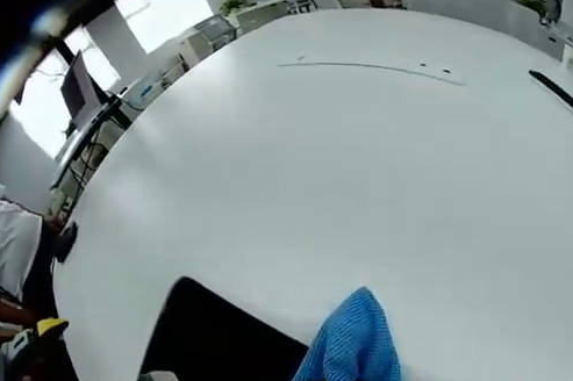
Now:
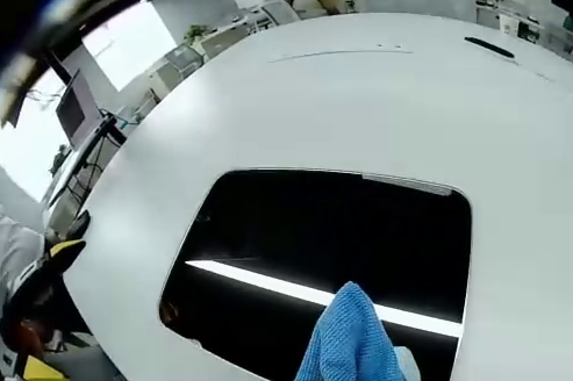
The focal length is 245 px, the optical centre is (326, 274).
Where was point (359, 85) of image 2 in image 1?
[390, 146]
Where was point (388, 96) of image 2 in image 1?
[428, 184]
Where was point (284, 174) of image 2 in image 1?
[251, 323]
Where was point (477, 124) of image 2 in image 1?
[536, 268]
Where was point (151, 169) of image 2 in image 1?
[127, 208]
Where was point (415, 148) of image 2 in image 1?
[438, 320]
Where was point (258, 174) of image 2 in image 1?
[222, 306]
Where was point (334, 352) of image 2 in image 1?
moved
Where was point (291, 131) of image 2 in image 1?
[273, 230]
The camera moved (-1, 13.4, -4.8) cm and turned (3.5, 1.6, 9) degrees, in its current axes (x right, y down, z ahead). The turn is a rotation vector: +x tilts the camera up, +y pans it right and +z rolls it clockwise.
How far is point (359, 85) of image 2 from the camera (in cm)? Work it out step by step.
Same point in image 1: (390, 146)
Lens distortion: too large to triangulate
Estimated depth ≈ 23.7 cm
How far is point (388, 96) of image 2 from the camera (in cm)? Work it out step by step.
Same point in image 1: (428, 184)
Lens distortion: too large to triangulate
Estimated depth ≈ 21.7 cm
